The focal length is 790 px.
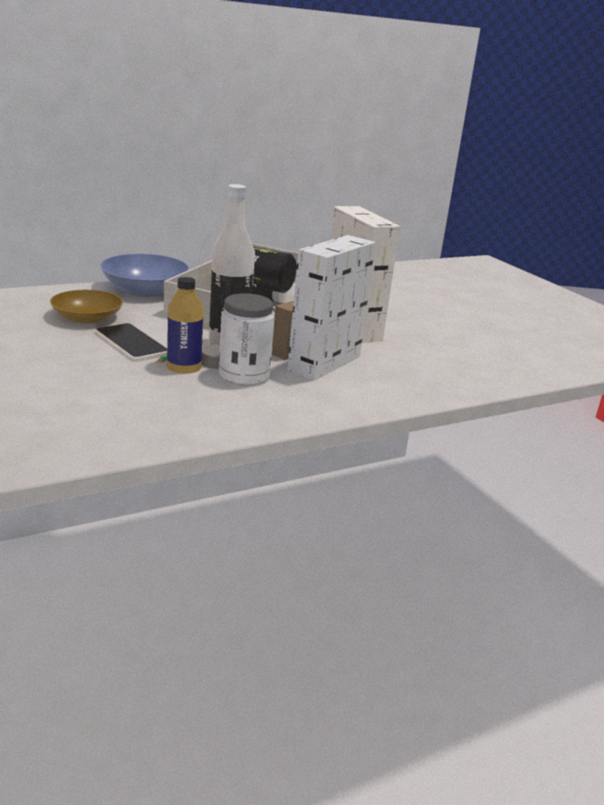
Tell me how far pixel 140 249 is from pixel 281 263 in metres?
0.54

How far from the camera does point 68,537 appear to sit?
2225 millimetres

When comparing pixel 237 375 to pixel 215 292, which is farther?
pixel 215 292

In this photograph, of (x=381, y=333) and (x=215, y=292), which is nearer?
(x=215, y=292)

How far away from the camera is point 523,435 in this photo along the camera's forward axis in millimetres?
3061

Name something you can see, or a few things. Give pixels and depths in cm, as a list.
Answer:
- bowl [141,270]: 179.2 cm

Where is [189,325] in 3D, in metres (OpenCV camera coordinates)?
(-0.191, -0.130, 1.327)

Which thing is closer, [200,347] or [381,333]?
[200,347]

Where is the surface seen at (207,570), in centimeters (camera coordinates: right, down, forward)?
(-26.0, 46.0, 215.1)

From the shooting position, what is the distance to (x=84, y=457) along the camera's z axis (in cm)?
109.0

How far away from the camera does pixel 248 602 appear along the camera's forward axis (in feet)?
6.72

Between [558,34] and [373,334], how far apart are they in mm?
3582

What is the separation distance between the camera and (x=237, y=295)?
133.7 cm

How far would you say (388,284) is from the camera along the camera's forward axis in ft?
5.05

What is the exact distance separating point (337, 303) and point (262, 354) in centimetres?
16.4

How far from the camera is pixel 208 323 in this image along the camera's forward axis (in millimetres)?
1566

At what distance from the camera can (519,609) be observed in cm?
212.5

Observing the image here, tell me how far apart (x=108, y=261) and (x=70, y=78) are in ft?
1.39
